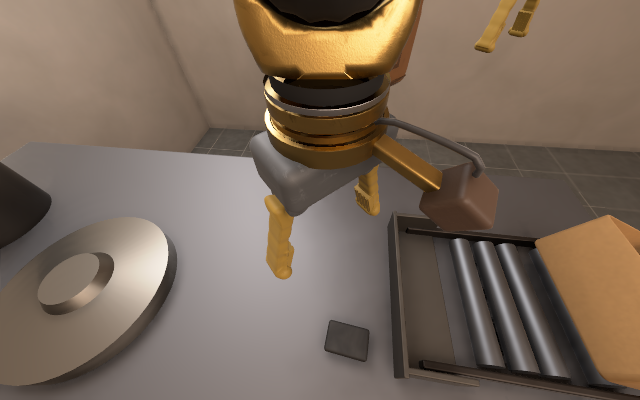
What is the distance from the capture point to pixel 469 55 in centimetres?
139.2

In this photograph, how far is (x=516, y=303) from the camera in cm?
33.5

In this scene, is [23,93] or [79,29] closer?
[23,93]

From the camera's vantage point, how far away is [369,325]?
0.341m

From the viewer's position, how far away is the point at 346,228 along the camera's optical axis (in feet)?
1.473

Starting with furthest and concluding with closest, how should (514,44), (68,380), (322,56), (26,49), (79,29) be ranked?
1. (514,44)
2. (79,29)
3. (26,49)
4. (68,380)
5. (322,56)

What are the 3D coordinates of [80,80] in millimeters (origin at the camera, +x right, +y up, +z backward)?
(-1171, 584, -1101)

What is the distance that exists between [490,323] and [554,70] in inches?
74.33

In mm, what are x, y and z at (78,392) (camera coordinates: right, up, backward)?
(-326, -260, -304)

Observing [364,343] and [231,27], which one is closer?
[364,343]

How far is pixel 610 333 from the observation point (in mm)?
258

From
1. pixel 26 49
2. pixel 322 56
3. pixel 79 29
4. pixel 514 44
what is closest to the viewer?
pixel 322 56

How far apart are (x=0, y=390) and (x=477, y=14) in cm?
205.6

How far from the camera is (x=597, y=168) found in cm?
161.3

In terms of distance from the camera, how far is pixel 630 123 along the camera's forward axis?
5.112 feet

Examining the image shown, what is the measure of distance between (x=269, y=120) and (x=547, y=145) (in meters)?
2.483

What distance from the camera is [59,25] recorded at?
1007 mm

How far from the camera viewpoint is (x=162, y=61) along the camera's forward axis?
5.078ft

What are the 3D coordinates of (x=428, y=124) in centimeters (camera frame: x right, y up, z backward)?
(85.8, 59.7, -178.1)

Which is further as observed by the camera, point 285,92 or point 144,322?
point 144,322

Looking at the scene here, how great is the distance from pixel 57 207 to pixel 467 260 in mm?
853

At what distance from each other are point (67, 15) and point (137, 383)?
1595mm

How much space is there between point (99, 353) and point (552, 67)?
2270 mm
